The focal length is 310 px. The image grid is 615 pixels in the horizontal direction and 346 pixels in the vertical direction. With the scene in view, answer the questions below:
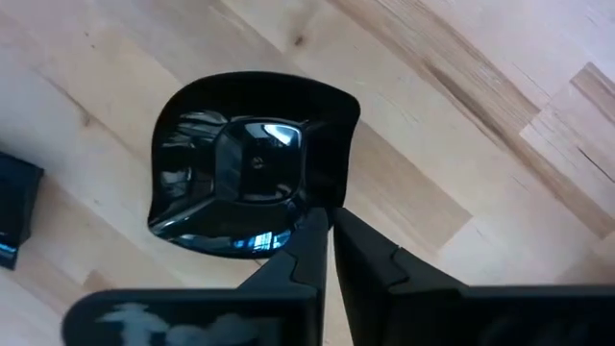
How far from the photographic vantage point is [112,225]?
0.174 metres

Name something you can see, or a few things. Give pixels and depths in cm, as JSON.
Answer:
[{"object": "rounded-square black plate", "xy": [240, 173], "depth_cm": 15.3}]

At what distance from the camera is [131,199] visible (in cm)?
17.0

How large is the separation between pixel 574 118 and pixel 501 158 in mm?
35

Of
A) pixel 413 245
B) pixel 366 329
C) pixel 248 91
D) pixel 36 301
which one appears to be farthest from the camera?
pixel 36 301

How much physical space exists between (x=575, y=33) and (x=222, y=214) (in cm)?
17.9

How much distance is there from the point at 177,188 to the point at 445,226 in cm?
13.2

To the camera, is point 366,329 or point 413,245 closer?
point 366,329

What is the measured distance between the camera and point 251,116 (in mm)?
144

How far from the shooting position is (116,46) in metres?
0.156

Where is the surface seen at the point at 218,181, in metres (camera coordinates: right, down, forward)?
(-0.042, 0.004, 0.152)

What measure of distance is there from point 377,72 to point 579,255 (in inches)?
5.26

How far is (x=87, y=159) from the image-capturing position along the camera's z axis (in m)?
0.168

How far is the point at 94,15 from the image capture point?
15.4cm

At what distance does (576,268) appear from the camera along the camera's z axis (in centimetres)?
15.4

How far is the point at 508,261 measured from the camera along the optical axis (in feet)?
0.513

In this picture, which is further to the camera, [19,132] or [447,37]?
[19,132]

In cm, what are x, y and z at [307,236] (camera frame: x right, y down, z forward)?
(0.0, 1.6, 8.1)
